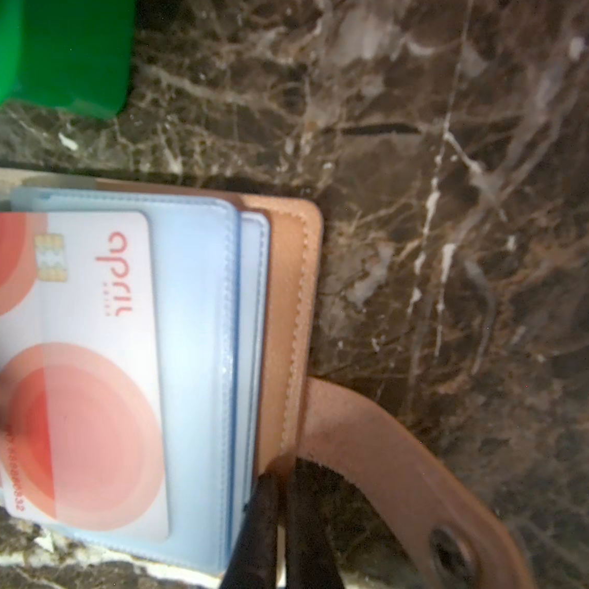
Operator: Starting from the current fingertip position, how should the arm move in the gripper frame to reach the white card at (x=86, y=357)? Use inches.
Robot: Left 1.9 inches; up 1.4 inches; forward 0.3 inches.
